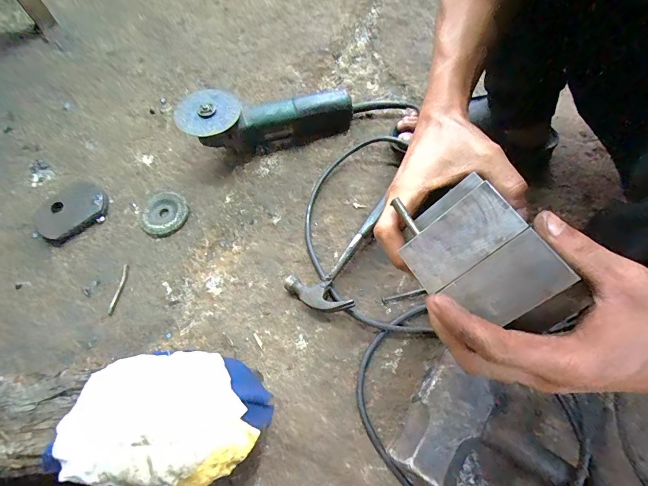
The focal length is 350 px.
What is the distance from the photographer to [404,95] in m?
0.689

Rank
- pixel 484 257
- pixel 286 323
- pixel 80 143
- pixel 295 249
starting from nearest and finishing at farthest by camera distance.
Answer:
pixel 484 257 < pixel 286 323 < pixel 295 249 < pixel 80 143

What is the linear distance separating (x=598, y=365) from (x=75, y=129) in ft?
2.798

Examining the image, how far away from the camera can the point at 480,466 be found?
0.408 m

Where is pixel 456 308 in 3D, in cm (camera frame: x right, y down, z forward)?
(7.8, 3.9, 20.6)

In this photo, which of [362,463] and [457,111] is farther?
[362,463]

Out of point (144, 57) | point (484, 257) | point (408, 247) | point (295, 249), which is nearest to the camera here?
point (484, 257)

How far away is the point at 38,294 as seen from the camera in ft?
1.748

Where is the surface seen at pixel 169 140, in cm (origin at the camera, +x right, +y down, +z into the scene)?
(-28.8, -19.2, 65.5)

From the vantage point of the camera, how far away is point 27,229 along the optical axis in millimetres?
578

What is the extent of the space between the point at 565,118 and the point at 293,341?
600mm

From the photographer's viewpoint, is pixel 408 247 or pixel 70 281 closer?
pixel 408 247

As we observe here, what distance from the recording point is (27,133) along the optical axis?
25.82 inches

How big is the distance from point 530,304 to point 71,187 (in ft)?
2.272

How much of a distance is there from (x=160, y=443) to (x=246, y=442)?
0.084 meters

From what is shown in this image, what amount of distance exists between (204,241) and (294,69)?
16.44 inches

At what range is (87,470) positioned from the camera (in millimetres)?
343

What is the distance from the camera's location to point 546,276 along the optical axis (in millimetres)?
201

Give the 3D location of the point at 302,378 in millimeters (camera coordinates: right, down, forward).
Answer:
(-29, 180, 464)

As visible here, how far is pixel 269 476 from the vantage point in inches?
16.51

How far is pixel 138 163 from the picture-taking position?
2.083ft

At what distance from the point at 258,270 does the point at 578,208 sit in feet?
1.658

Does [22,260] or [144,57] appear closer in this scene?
[22,260]
